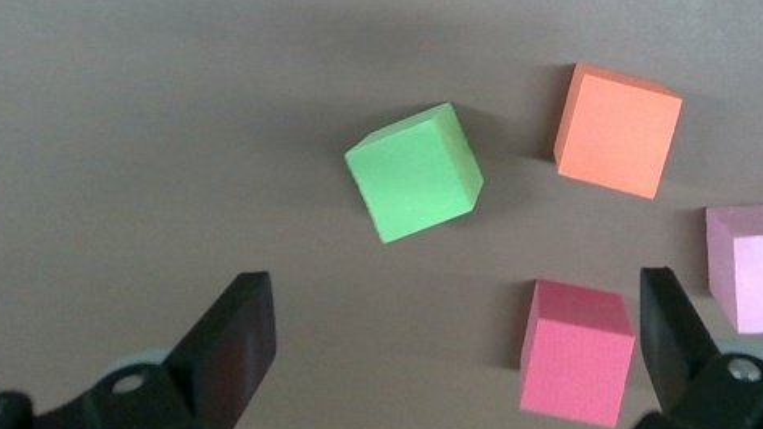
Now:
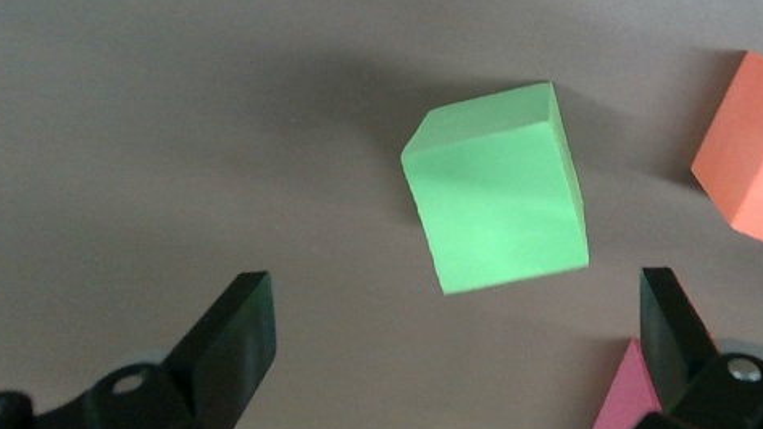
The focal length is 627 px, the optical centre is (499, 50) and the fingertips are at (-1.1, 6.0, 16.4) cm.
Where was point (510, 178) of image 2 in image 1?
[414, 160]
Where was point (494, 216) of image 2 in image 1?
[409, 187]
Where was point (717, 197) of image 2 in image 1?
[557, 160]
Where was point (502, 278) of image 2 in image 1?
[419, 227]
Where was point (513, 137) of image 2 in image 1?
[411, 132]
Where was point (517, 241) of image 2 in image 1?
[425, 201]
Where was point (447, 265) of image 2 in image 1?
[383, 224]
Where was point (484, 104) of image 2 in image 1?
[404, 121]
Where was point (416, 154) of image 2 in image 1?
[353, 152]
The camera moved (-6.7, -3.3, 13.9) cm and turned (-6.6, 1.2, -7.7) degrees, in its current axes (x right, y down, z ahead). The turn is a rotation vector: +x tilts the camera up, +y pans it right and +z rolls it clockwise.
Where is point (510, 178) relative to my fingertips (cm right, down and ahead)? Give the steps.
Match in image 1: (414, 160)
Lens distortion: small
Corrected for the turn = (414, 160) rotated by (6.6, -1.2, 7.7) degrees = (393, 74)
Shift in x = 393 - 510 = -117 px
Pixels from centre = 393 - 499 = -106 px
Depth = (focal length · move right - pixels from centre · move ahead) / shift = (627 · (-6.7) - (-106) · 13.9) / (-117) = (-4200.9 - (-1473.4)) / (-117) = -2727.5 / (-117) = 23.3 cm
Right of the camera = (x - centre x) · depth / focal length = (510 - 499) · 23.3 / 627 = 0.4 cm
Down from the camera = (y - centre y) · depth / focal length = (178 - 50) · 23.3 / 627 = 4.8 cm
Offset = (right, down, depth) - fingertips = (0.4, 4.8, 23.3) - (-1.1, 6.0, 16.4) = (1.5, -1.2, 6.9) cm
Would the fingertips close on that exact spot? no
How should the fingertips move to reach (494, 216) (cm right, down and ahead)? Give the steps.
Match in image 1: (409, 187)
Lens distortion: small
Corrected for the turn = (409, 187) rotated by (6.6, -1.2, 7.7) degrees = (385, 100)
Shift in y = 100 - 216 = -116 px
Pixels from centre = 100 - 50 = 50 px
Depth = (focal length · move down - pixels from centre · move ahead) / shift = (627 · (-3.3) - 50 · 13.9) / (-116) = (-2069.1 - 695) / (-116) = -2764.1 / (-116) = 23.8 cm
Right of the camera = (x - centre x) · depth / focal length = (494 - 499) · 23.8 / 627 = -0.2 cm
Down from the camera = (y - centre y) · depth / focal length = (216 - 50) · 23.8 / 627 = 6.3 cm
Offset = (right, down, depth) - fingertips = (-0.2, 6.3, 23.8) - (-1.1, 6.0, 16.4) = (0.9, 0.3, 7.4) cm
Would the fingertips close on that exact spot? no
